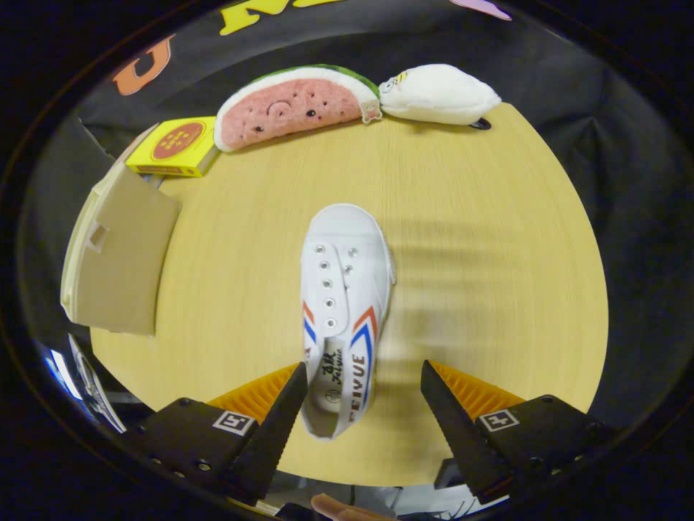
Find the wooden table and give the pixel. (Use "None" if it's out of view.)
[492, 275]
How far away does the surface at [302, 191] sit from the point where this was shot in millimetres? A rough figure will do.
298 mm.
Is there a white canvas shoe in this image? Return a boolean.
True
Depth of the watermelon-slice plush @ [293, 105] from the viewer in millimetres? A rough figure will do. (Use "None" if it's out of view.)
276 mm.
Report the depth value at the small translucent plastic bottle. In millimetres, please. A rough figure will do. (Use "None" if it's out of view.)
None
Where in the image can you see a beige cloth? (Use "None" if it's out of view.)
None
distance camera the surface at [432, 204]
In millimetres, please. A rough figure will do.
251 mm.
